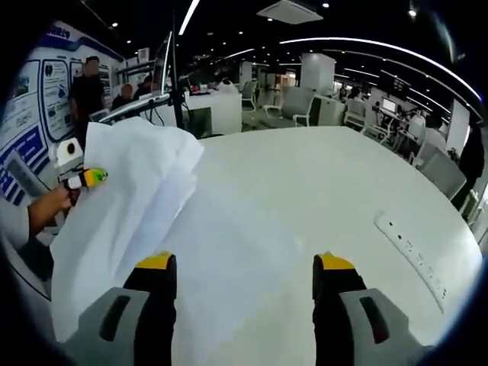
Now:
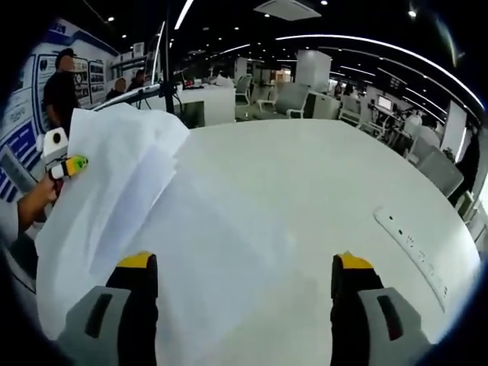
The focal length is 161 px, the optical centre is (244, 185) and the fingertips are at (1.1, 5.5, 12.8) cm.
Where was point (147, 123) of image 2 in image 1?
[164, 141]
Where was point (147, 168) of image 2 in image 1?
[169, 185]
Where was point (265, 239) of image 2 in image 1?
[275, 245]
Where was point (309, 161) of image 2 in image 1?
[315, 170]
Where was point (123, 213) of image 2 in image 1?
[148, 224]
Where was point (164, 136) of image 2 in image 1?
[181, 154]
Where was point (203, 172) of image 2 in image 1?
[219, 184]
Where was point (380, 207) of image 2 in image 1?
[381, 213]
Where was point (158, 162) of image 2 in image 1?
[178, 178]
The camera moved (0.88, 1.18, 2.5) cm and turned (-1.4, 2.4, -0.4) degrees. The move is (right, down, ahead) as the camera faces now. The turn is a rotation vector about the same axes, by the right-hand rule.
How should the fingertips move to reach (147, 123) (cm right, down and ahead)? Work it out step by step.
In image 1: (164, 141)
Lens distortion: too large to triangulate
Depth ≈ 16.3 cm
Right of the camera ≈ -12.0 cm
Down from the camera ≈ -7.6 cm
From the fingertips = (right, down, depth) − fingertips = (-12.0, -7.6, 16.3) − (1.1, 5.5, 12.8) = (-13.1, -13.1, 3.5) cm
Between the fingers? no
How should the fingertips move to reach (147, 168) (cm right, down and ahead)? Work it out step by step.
In image 1: (169, 185)
Lens distortion: too large to triangulate
Depth ≈ 15.6 cm
Right of the camera ≈ -10.8 cm
Down from the camera ≈ -1.8 cm
From the fingertips = (right, down, depth) − fingertips = (-10.8, -1.8, 15.6) − (1.1, 5.5, 12.8) = (-11.9, -7.3, 2.8) cm
Between the fingers? no
